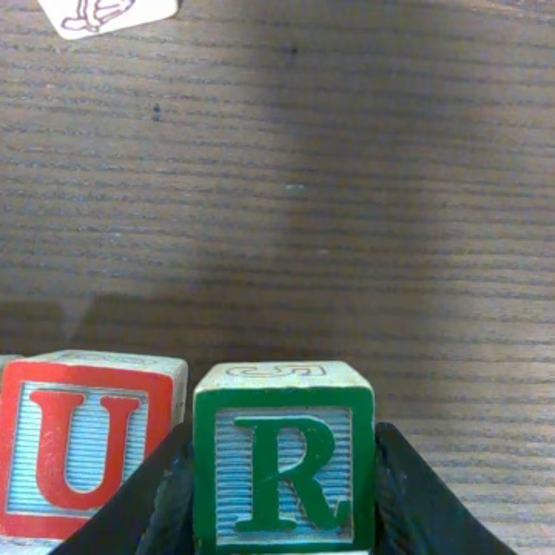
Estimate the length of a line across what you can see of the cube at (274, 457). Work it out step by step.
Physical size ≈ 2.8 cm
Endpoints: (196, 459), (374, 456)
Size in the image = sqrt((374 - 196)^2 + (459 - 456)^2) = 178 px
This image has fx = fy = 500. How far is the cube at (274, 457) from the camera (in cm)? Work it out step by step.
Distance = focal length * physical size / size in the image = 500 * 2.8 / 178 = 7.9 cm
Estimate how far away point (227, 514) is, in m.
0.078
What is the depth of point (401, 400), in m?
0.123
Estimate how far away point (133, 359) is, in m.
0.103
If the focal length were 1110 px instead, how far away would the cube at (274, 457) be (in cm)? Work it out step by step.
Distance = focal length * physical size / size in the image = 1110 * 2.8 / 178 = 17.5 cm
